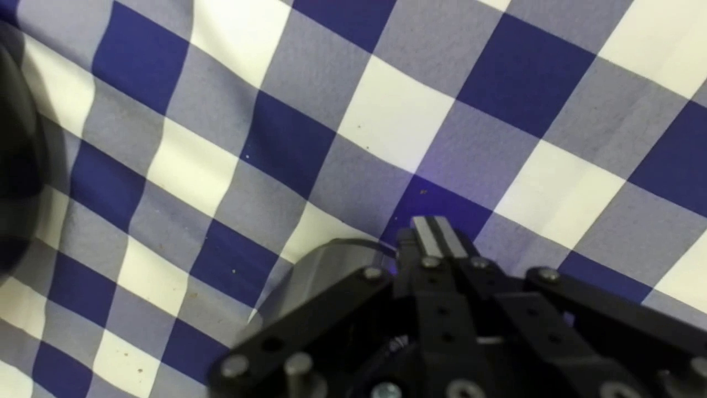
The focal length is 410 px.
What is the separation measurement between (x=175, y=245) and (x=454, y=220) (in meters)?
0.168

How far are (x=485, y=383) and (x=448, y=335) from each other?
0.017 meters

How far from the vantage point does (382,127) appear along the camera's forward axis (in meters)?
0.204

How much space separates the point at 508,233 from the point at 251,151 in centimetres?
14.3

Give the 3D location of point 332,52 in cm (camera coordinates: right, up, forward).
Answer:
(-1.0, 7.1, 19.7)

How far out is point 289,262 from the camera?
23.9cm

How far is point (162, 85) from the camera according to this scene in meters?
0.218

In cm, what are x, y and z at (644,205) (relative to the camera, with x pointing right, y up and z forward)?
(13.9, -0.3, 19.3)

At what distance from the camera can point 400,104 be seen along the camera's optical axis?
0.198m

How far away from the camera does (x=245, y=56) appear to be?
20.5 cm

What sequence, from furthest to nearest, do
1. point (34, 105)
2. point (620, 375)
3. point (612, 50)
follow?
1. point (34, 105)
2. point (612, 50)
3. point (620, 375)

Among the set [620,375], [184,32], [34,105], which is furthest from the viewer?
[34,105]

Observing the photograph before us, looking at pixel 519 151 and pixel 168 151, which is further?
pixel 168 151

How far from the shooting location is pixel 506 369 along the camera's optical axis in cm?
8.6

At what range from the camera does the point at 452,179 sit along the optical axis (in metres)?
0.205

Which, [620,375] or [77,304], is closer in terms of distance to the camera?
[620,375]

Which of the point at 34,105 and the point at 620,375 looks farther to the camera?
the point at 34,105

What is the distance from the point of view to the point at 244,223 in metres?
0.236

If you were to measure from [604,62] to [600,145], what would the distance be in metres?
0.037

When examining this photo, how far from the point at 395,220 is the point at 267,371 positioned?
0.144 meters

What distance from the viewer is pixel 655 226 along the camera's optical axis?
19.5cm

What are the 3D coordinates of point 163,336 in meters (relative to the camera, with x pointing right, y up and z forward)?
(-0.130, -0.094, 0.278)

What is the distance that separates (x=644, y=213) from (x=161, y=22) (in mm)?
256
